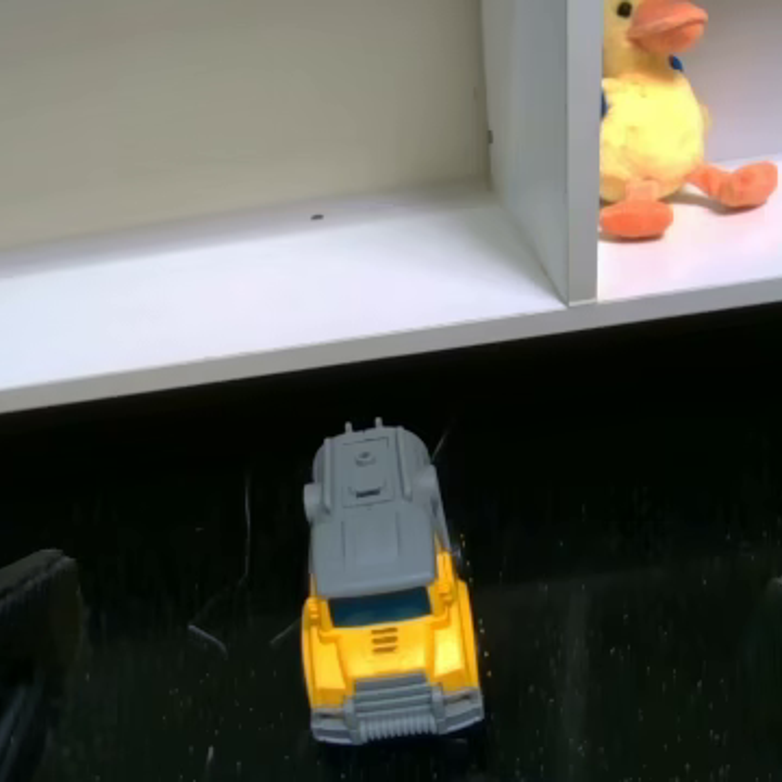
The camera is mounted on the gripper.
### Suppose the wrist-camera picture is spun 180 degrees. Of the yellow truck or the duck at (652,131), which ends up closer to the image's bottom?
the duck

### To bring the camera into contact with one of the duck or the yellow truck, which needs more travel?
the duck

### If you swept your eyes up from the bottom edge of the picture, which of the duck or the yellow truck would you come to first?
the yellow truck

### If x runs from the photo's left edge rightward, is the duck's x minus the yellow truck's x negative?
no

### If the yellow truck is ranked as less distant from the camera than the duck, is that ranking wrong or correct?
correct

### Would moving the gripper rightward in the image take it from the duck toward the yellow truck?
no

